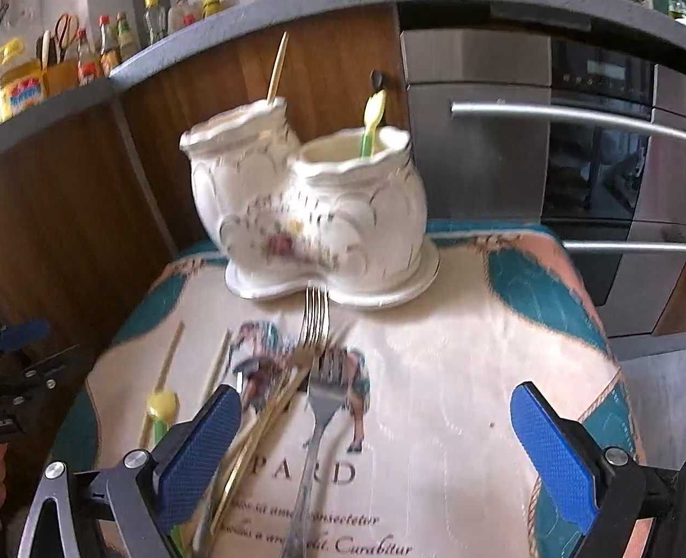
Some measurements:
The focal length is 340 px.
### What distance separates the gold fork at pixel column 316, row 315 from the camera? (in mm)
Roughly 261 mm.

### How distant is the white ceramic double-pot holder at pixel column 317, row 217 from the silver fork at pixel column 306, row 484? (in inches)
Roughly 6.1 in.

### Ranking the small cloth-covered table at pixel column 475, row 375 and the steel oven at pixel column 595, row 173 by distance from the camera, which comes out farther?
The steel oven.

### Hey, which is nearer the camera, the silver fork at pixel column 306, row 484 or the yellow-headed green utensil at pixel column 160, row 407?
The silver fork.

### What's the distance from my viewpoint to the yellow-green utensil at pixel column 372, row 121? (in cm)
Roughly 22.3 cm.

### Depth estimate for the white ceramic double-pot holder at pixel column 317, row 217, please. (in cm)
Roughly 20.3 cm.

